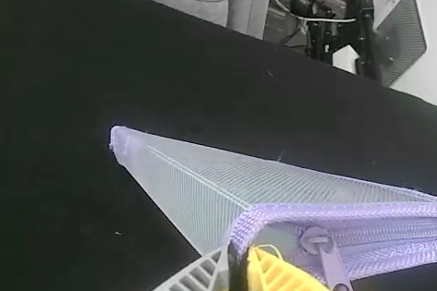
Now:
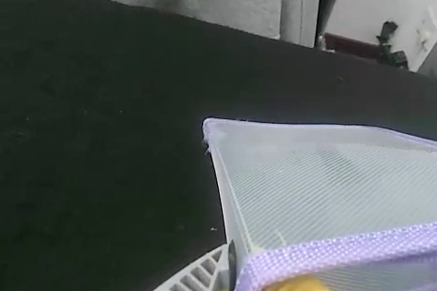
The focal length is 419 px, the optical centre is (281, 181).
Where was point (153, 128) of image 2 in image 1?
[71, 122]
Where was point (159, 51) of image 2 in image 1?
[85, 30]
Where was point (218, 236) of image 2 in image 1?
[125, 239]
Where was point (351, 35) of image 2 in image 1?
out of view
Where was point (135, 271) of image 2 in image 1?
[41, 272]
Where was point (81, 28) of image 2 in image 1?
out of view
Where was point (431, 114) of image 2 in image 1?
[352, 117]
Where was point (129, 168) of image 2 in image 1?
[42, 166]
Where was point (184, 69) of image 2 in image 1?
[109, 54]
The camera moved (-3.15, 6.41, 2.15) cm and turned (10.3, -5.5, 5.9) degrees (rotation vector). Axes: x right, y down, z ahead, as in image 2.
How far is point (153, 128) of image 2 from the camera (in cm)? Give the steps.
Same point in image 1: (71, 122)
Lens distortion: small
Corrected for the turn = (71, 122) rotated by (-10.3, 5.5, -5.9) degrees = (119, 217)
Shift in y = 217 − 128 = 89 px
Pixels from centre = 217 − 181 = 36 px
Depth = (focal length × move down − pixels from centre × move ahead) ÷ shift = (419 × 6.41 − 36 × 2.15) ÷ 89 = (2685.79 − 77.4) ÷ 89 = 2608.39 ÷ 89 = 29.3 cm
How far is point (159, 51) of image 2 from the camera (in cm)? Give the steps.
Same point in image 1: (85, 30)
Lens distortion: small
Corrected for the turn = (85, 30) rotated by (-10.3, 5.5, -5.9) degrees = (130, 132)
Shift in y = 132 − 51 = 81 px
Pixels from centre = 132 − 181 = -49 px
Depth = (focal length × move down − pixels from centre × move ahead) ÷ shift = (419 × 6.41 − (-49) × 2.15) ÷ 81 = (2685.79 − (-105.35)) ÷ 81 = 2791.14 ÷ 81 = 34.5 cm
